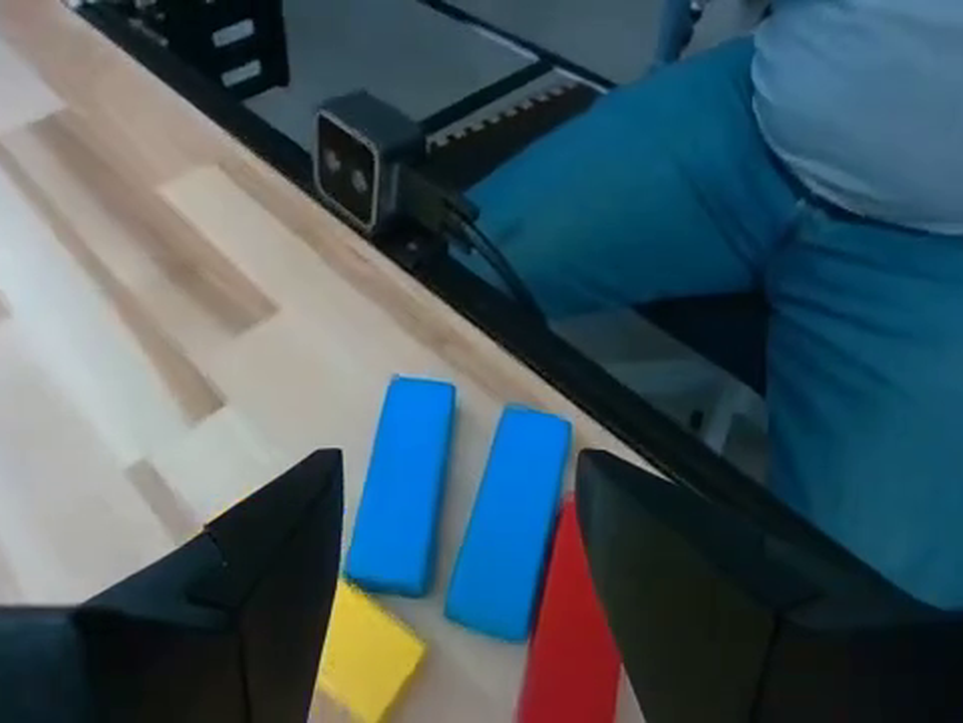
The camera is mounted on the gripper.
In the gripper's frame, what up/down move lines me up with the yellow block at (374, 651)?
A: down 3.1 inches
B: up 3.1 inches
A
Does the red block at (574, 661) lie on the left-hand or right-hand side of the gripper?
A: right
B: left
A
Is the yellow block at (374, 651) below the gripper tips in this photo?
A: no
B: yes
B
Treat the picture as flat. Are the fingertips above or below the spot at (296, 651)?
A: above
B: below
A
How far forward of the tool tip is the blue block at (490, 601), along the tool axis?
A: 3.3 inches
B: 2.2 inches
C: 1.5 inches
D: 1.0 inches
B
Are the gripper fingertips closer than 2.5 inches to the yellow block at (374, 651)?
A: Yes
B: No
B
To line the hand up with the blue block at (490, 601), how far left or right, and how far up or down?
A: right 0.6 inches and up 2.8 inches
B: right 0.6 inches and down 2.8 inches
B
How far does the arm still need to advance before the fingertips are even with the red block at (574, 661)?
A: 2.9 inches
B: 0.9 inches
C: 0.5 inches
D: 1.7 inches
D
